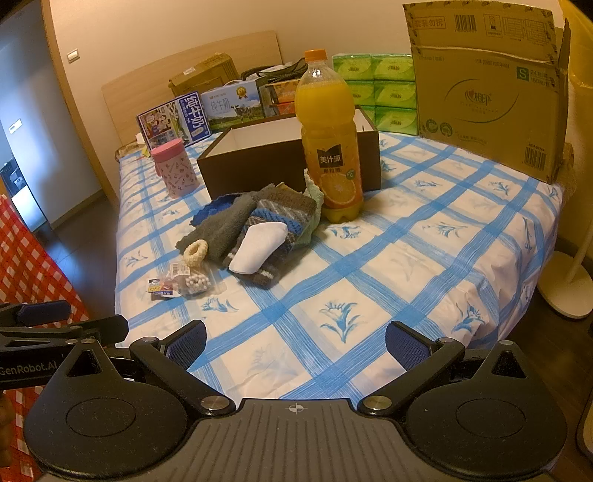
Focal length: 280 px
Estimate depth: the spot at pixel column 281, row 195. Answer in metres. Depth: 0.410 metres.
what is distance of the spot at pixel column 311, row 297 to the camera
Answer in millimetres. The camera is 344 millimetres from the spot at pixel column 311, row 297.
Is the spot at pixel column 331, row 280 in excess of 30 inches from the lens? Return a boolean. false
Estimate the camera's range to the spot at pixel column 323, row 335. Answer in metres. About 0.299 metres from the camera.
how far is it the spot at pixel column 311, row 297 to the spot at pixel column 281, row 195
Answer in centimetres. I get 16.2 centimetres.
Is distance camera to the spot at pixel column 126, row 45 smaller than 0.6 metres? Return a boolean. false
